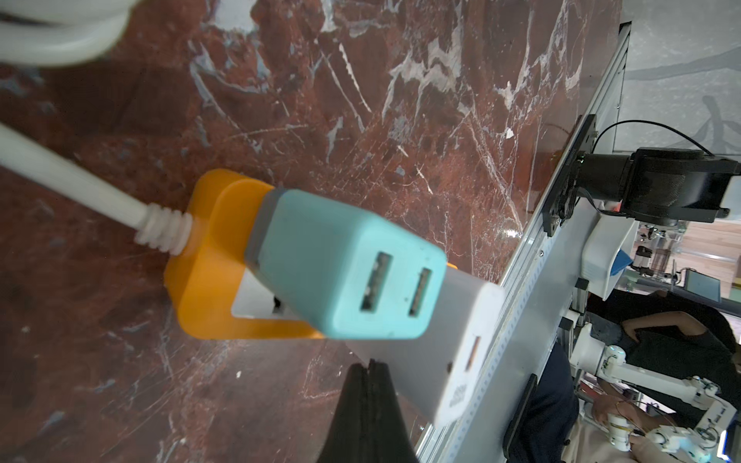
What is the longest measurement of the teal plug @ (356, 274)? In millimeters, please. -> 56
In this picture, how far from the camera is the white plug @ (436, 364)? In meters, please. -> 0.086
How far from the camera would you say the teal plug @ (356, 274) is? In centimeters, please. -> 5.1
